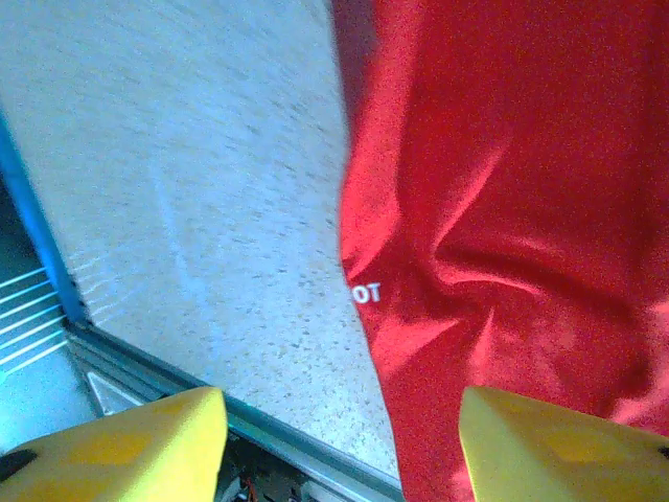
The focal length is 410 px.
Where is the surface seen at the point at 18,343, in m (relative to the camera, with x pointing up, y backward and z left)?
(-0.113, -0.516, 0.405)

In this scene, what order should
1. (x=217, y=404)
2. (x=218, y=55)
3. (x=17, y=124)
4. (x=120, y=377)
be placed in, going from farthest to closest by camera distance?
(x=120, y=377) → (x=17, y=124) → (x=218, y=55) → (x=217, y=404)

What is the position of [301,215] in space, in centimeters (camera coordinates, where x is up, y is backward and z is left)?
(2.1, -22.5, 1.9)

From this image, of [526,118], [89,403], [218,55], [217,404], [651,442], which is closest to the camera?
[651,442]

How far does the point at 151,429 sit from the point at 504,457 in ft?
0.203

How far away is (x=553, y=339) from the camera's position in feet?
0.540

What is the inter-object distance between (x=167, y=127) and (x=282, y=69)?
0.103 metres

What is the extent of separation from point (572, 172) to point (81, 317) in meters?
0.592

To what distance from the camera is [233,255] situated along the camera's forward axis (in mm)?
274

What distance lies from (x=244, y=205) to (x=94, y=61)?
14.7 cm

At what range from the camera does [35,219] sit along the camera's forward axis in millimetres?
497

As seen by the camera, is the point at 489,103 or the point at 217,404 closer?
the point at 217,404

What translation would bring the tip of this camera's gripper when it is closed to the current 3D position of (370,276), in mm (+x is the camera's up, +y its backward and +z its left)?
(24, -101, -15)

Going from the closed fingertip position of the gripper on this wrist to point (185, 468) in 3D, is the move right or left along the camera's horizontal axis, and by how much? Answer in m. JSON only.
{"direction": "left", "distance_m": 0.028}

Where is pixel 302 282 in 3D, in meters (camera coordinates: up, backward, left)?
(-0.017, -0.247, 0.020)

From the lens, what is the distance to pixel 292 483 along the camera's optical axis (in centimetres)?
35.2

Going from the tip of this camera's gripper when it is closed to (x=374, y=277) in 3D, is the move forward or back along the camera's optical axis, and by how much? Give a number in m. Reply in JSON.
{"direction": "forward", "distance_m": 0.101}

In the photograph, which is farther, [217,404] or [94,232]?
[94,232]

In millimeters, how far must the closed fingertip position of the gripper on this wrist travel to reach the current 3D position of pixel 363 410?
186

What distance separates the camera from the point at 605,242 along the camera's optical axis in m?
0.143

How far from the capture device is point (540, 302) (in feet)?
0.529

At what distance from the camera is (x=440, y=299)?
186 mm

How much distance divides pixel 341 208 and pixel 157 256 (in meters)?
0.207

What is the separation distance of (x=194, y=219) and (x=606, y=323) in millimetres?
242

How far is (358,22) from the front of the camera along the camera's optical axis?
0.164 meters

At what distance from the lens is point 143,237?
33.0cm

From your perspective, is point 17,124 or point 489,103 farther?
point 17,124
